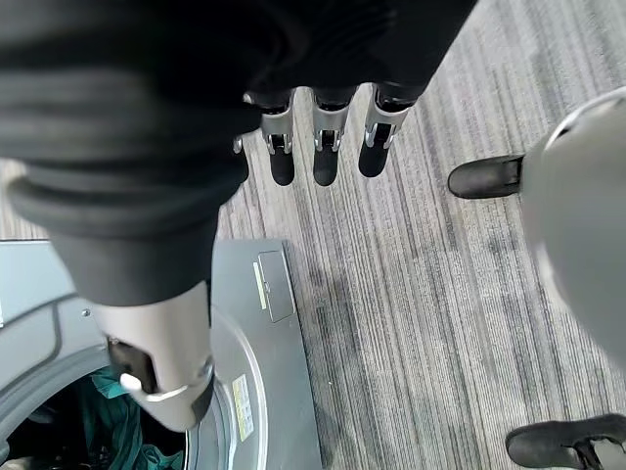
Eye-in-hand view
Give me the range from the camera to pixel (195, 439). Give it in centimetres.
45.0 centimetres
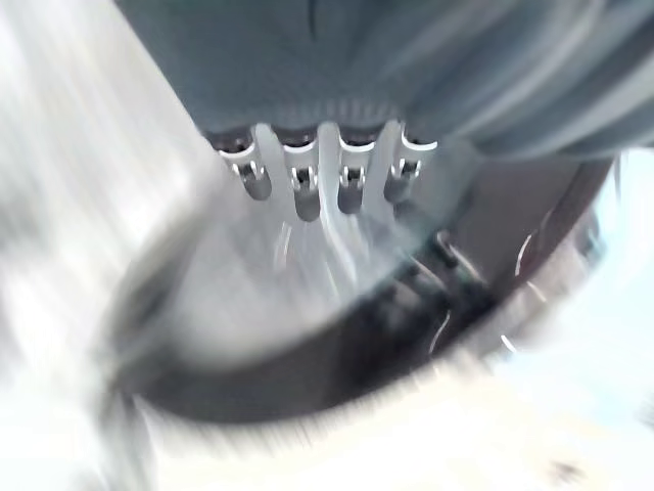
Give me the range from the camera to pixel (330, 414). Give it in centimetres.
24.6 centimetres
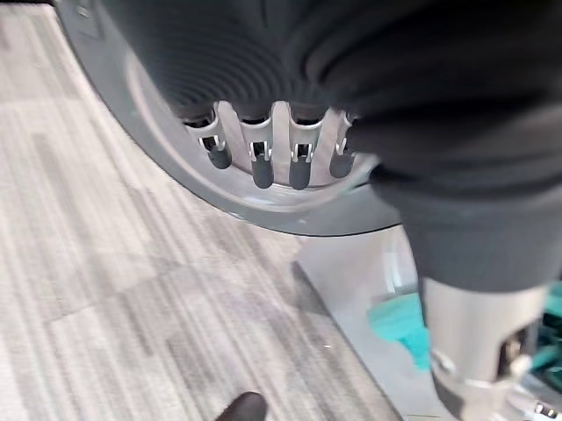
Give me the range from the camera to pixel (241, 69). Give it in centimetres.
6.9 centimetres
